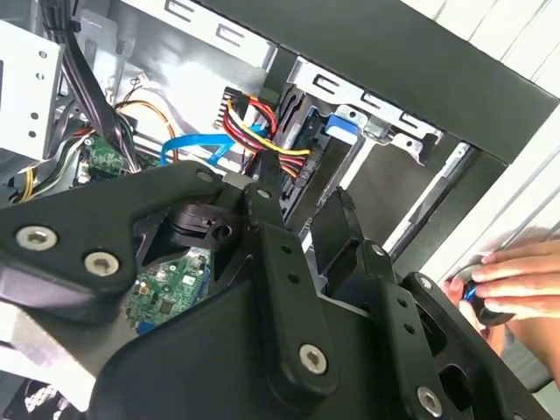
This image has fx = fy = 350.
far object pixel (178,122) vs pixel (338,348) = pixel (178,122)
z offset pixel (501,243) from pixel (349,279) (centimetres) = 31.7
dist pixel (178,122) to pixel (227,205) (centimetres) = 25.2
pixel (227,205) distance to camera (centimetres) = 11.0
